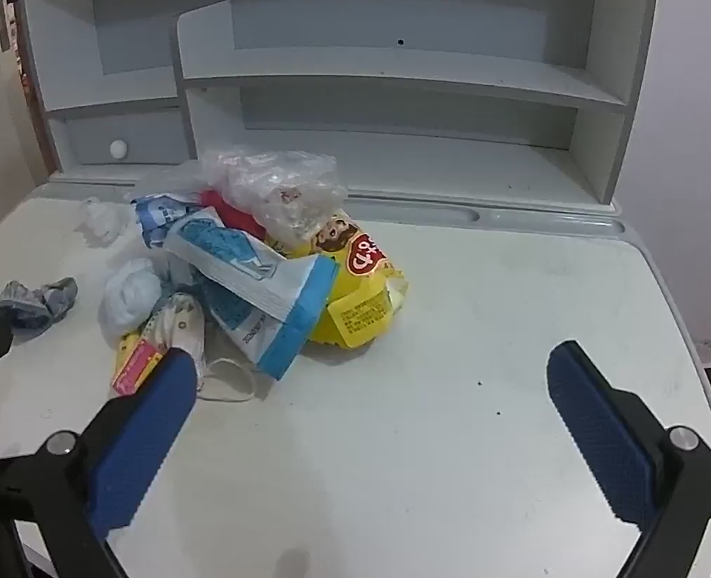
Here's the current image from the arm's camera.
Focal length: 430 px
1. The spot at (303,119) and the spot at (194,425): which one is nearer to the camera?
the spot at (194,425)
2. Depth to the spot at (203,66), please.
around 17.0 in
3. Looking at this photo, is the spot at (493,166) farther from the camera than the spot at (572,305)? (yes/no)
yes
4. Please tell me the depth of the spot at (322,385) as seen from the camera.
around 11.0 in
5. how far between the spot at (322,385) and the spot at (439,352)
around 3.3 in
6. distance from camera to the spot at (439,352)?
around 11.7 in
